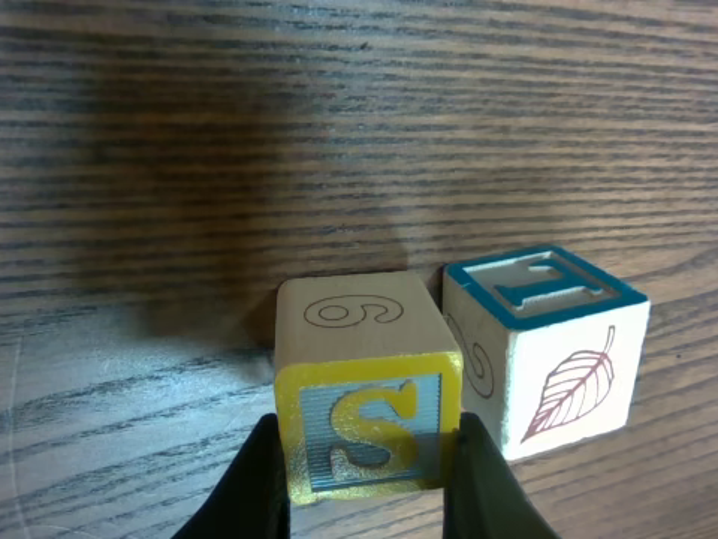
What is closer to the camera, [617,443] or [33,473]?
[33,473]

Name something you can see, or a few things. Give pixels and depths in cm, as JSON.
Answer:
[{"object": "brown wood-grain table", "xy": [105, 178], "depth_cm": 8.3}, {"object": "red leaf drawing", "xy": [561, 373], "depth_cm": 8.9}]

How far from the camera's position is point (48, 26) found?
0.07m

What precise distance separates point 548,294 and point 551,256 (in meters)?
0.02

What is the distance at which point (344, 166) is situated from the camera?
3.69 inches

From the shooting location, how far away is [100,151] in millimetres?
82

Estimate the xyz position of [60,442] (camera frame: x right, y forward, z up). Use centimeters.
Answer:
(-6.2, 10.0, -3.6)

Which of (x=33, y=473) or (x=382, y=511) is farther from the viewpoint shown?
(x=382, y=511)

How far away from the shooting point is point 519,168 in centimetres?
10.4

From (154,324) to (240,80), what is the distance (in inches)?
1.94

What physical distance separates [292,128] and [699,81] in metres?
0.09

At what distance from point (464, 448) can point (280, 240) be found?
0.167 feet

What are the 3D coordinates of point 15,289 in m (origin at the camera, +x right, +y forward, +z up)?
(-0.061, 0.086, -0.004)

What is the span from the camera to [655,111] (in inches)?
4.25

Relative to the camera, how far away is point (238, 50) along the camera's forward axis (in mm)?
81

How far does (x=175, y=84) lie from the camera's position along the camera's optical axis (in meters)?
0.08

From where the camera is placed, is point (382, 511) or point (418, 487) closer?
point (418, 487)

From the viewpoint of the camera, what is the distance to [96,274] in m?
0.09
